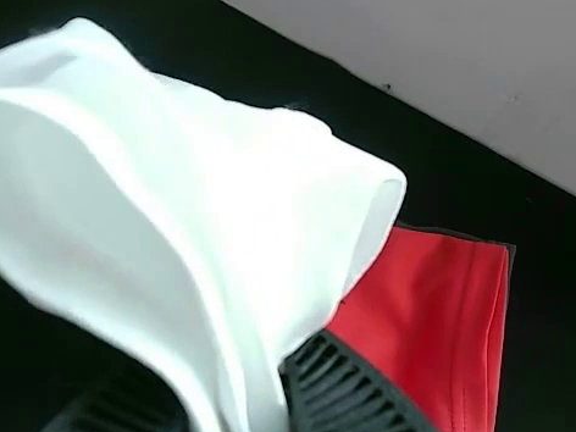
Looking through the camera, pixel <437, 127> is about 17.5 in away.
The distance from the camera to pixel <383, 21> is 14.9 in.
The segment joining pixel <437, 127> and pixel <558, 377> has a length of 8.4 in.
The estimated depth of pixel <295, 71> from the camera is 16.1 in.
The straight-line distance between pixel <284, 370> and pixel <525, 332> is 14.4 in.
